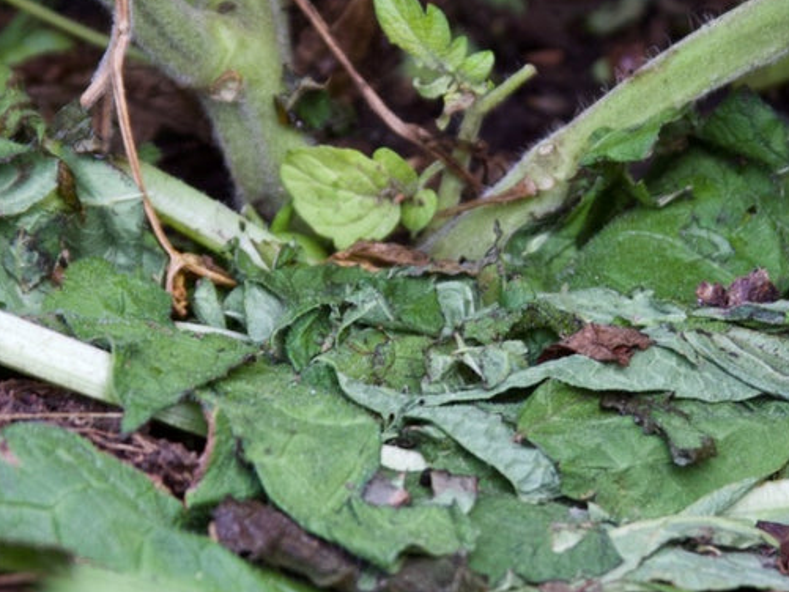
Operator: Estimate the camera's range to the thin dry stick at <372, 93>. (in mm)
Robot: Approx. 645mm
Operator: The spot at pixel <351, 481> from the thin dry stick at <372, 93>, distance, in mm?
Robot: Approx. 160mm
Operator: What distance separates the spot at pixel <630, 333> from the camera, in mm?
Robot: Approx. 581mm
